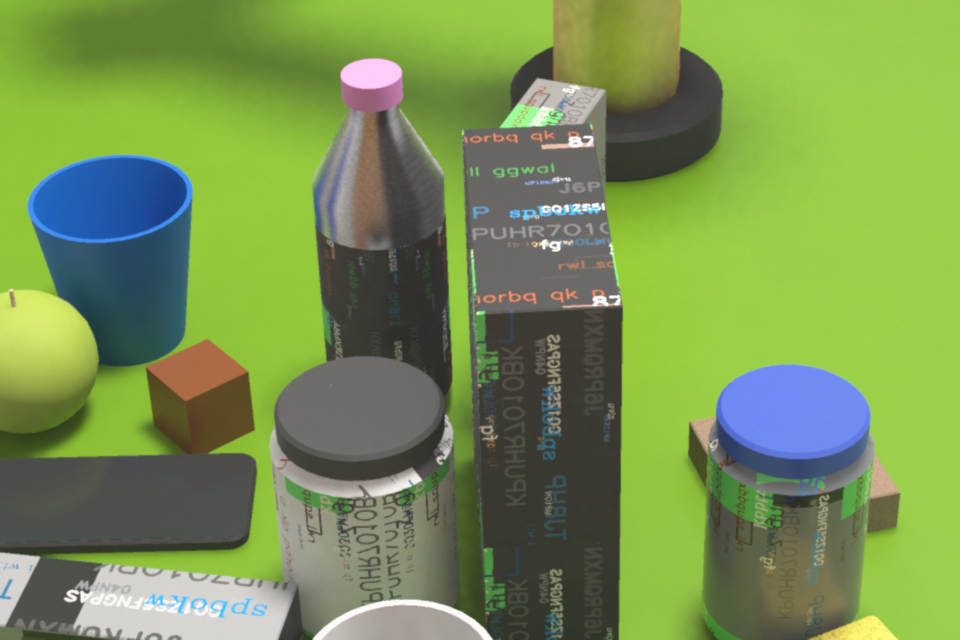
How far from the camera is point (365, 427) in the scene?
100.0 centimetres

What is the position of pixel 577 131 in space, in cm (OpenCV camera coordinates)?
(4.6, -8.9, 105.1)

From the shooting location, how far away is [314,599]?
103.7cm

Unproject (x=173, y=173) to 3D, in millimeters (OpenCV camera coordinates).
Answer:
(-171, -82, 1242)

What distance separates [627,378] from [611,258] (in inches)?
10.61

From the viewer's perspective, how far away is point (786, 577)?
1001mm

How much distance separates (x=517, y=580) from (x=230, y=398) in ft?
0.747

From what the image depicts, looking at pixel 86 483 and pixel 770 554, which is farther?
pixel 86 483

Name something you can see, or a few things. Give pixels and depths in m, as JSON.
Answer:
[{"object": "cube", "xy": [200, 398], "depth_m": 1.159}, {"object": "cup", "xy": [123, 271], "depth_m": 1.198}]

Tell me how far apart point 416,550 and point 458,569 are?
0.053 meters

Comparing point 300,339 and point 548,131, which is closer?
point 548,131

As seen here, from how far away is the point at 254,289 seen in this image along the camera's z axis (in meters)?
1.305

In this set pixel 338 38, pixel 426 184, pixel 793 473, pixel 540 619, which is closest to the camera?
pixel 793 473

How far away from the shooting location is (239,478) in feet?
3.772

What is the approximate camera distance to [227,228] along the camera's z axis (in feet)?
4.460

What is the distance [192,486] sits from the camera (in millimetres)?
1146

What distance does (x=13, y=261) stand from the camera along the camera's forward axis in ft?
4.384

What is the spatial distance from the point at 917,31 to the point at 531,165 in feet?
1.962
